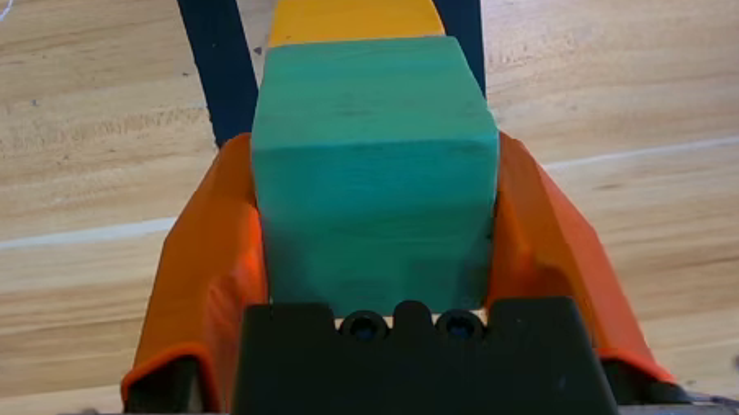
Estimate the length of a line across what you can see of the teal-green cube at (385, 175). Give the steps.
Actual span: about 4.5 cm
Edge pixels: (255, 182), (496, 170)
Apparent span = sqrt((496 - 255)^2 + (182 - 170)^2) = 241 px
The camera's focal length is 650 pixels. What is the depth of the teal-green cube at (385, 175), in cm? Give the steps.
Distance from the camera = focal length * actual span / apparent span = 650 * 4.5 / 241 = 12.1 cm
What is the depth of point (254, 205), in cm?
12.4
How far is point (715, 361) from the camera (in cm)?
29.8
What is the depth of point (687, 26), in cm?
22.2
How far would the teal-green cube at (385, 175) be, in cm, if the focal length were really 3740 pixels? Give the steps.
Distance from the camera = focal length * actual span / apparent span = 3740 * 4.5 / 241 = 69.8 cm
